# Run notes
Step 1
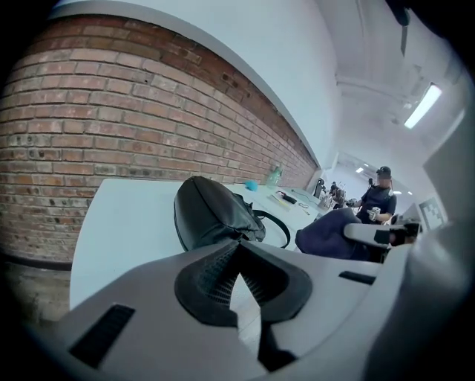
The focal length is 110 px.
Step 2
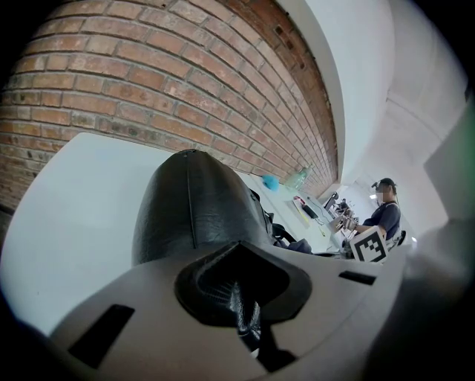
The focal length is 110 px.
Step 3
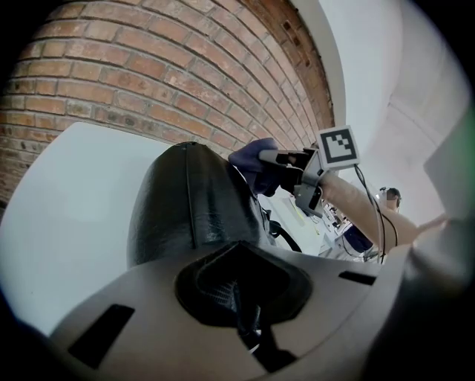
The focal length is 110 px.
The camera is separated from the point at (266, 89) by 35.5 cm.
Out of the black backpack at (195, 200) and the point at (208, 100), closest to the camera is the black backpack at (195, 200).
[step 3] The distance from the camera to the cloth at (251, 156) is 25.7 cm.
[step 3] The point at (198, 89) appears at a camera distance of 27.7 cm.
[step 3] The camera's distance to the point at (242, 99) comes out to 35.9 cm.
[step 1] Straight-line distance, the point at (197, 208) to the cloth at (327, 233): 29.3 cm.
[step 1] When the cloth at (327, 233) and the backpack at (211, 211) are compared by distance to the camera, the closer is the cloth.
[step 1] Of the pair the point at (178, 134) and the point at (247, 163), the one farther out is the point at (247, 163).
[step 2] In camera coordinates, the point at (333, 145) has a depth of 96.3 cm.
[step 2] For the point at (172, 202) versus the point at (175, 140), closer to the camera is the point at (172, 202).
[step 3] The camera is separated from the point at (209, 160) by 16.9 cm.
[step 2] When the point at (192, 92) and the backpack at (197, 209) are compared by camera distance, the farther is the point at (192, 92).
